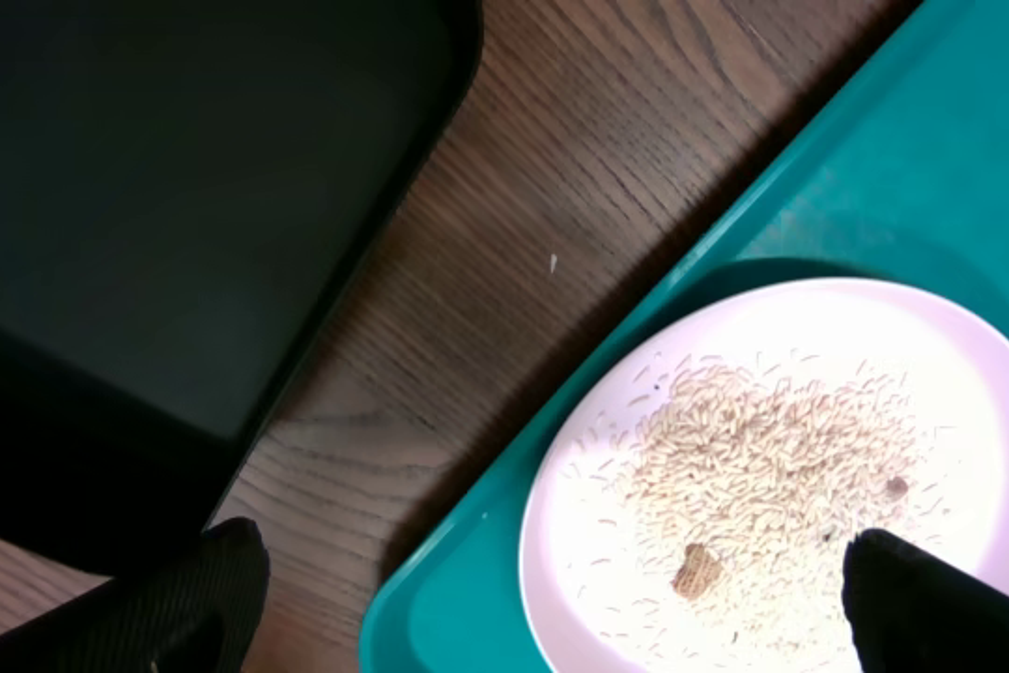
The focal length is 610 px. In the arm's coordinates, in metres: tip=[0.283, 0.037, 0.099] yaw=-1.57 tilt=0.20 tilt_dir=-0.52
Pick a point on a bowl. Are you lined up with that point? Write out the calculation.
Bowl: pixel (862, 320)
Spot straight below the gripper: (525, 349)
Gap right in the picture ≈ 0.104 m
Gap up in the picture ≈ 0.012 m
Picture right, in the arm's axes = (cos(yaw), sin(yaw)) = (cos(-1.57), sin(-1.57)) = (0.001, -1.000)
Picture up, in the arm's axes = (-sin(yaw), cos(yaw)) = (1.000, 0.001)
Move = gap right · picture right + gap up · picture up = 0.104 · (0.001, -1.000) + 0.012 · (1.000, 0.001) = (0.012, -0.104) m
Goal = tip + move = (0.283, 0.037) + (0.012, -0.104) = (0.295, -0.067) m
Length of the move = √(0.012² + (-0.104)²) = 0.105 m
Lined up (within 0.02 m)? 0.105 ≥ 0.02, so no
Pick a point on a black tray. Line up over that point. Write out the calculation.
Black tray: pixel (197, 141)
Spot straight below the gripper: (525, 349)
Gap right in the picture ≈ -0.094 m
Gap up in the picture ≈ 0.063 m
Picture right, in the arm's axes = (cos(yaw), sin(yaw)) = (cos(-1.57), sin(-1.57)) = (0.001, -1.000)
Picture up, in the arm's axes = (-sin(yaw), cos(yaw)) = (1.000, 0.001)
Move = gap right · picture right + gap up · picture up = -0.094 · (0.001, -1.000) + 0.063 · (1.000, 0.001) = (0.063, 0.094) m
Goal = tip + move = (0.283, 0.037) + (0.063, 0.094) = (0.346, 0.131) m
Length of the move = √(0.063² + 0.094²) = 0.113 m
Lined up to begin with (within 0.02 m)? 0.113 ≥ 0.02, so no
